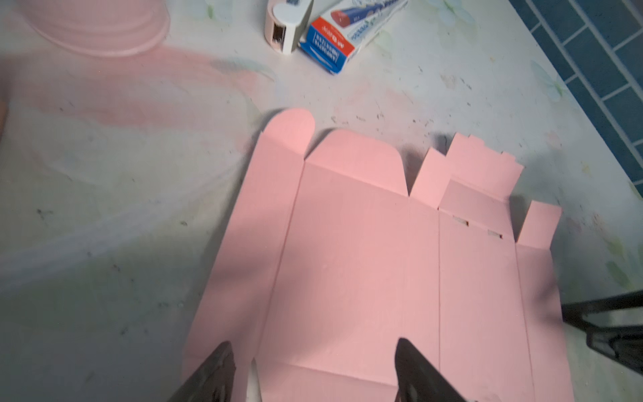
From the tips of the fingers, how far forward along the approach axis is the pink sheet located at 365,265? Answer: around 8.7 centimeters
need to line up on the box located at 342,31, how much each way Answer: 3.5 centimeters to the right, 14.7 centimeters up
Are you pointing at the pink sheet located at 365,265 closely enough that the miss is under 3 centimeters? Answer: no
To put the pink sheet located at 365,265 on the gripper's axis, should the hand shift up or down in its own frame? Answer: down
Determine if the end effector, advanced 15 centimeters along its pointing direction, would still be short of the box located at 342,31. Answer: yes
